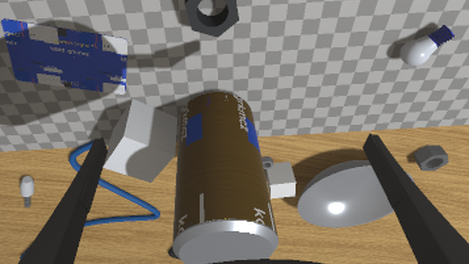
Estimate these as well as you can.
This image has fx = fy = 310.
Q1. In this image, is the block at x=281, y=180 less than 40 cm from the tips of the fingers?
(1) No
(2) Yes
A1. (2) Yes

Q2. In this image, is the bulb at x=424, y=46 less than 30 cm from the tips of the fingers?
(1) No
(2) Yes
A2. (2) Yes

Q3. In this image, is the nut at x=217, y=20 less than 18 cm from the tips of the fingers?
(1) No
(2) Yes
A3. (2) Yes

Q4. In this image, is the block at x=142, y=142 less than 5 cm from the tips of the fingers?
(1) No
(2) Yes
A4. (1) No

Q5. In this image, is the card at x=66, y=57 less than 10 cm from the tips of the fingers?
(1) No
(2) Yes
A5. (1) No

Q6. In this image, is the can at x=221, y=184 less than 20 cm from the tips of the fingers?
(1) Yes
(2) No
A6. (1) Yes

